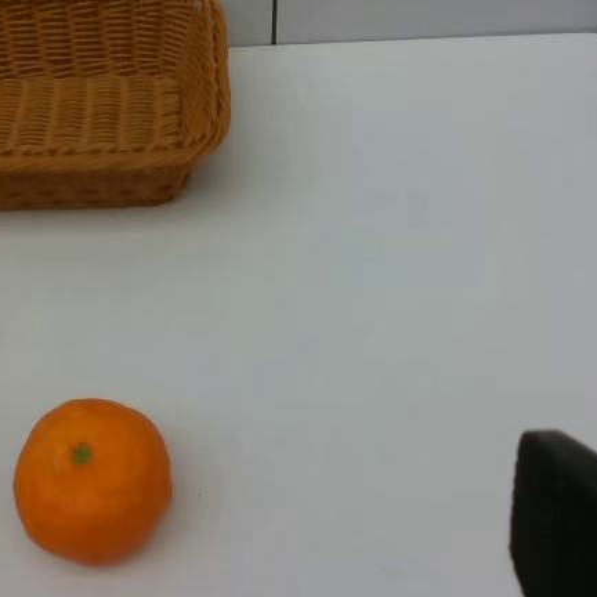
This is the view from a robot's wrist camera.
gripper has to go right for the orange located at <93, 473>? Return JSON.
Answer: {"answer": false}
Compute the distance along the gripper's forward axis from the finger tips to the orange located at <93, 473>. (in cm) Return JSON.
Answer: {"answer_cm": 20.3}
